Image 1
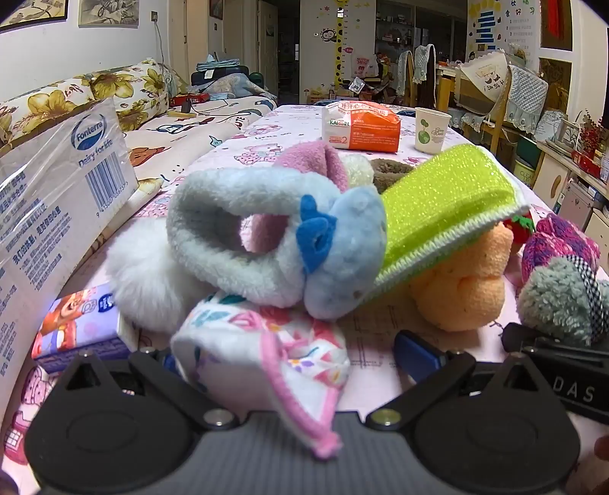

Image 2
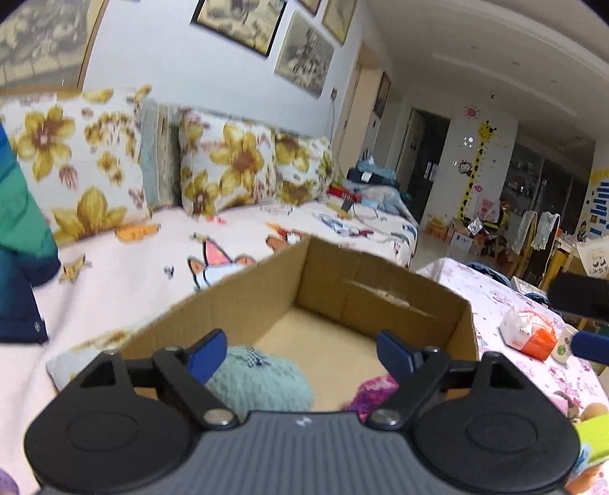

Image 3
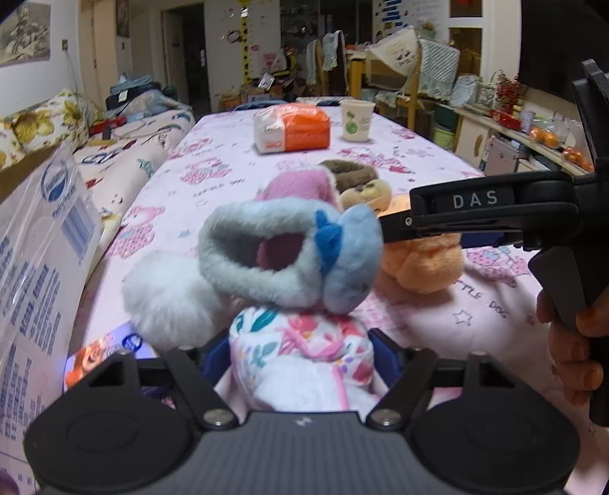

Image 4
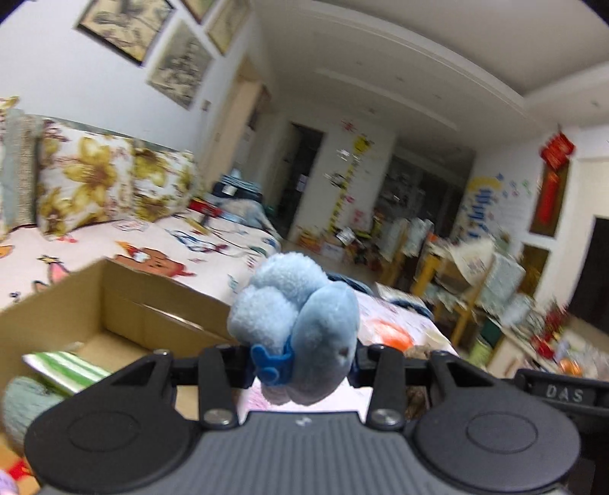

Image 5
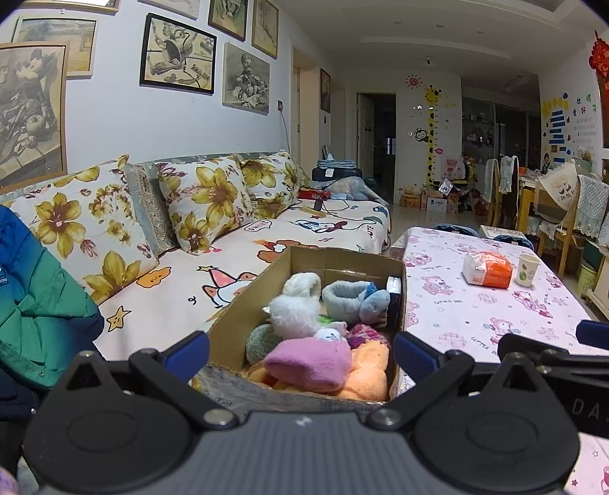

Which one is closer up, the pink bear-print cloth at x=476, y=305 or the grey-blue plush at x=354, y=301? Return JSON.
{"value": "grey-blue plush"}
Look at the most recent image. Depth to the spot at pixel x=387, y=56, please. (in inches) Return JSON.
{"value_in": 105.9}
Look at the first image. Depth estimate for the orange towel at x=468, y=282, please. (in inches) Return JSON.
{"value_in": 4.6}
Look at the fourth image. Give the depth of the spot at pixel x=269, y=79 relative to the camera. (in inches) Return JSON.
{"value_in": 102.7}
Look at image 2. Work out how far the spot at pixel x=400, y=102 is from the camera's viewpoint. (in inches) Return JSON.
{"value_in": 125.5}
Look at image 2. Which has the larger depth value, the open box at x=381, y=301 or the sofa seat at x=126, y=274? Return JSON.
{"value": "sofa seat"}
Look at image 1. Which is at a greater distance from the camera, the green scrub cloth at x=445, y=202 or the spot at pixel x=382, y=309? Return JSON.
{"value": "spot at pixel x=382, y=309"}
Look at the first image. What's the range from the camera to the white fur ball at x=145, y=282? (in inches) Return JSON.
{"value_in": 4.3}
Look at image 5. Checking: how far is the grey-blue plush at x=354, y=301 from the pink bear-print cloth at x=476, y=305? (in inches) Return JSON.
{"value_in": 12.9}
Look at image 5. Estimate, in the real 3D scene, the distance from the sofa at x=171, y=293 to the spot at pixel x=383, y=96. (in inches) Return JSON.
{"value_in": 171.7}
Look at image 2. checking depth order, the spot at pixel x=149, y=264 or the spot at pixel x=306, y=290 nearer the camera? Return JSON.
{"value": "spot at pixel x=306, y=290"}
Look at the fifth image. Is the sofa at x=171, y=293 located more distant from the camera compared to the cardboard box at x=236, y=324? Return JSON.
{"value": true}
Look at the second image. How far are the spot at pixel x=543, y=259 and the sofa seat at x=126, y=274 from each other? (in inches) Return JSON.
{"value_in": 96.3}
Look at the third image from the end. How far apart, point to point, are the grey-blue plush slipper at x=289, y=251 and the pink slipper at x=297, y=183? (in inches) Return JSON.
{"value_in": 2.4}
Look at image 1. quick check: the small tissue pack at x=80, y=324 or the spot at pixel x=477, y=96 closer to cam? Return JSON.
{"value": "small tissue pack at x=80, y=324"}
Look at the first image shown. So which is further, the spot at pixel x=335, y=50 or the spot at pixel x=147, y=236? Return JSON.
{"value": "spot at pixel x=335, y=50"}
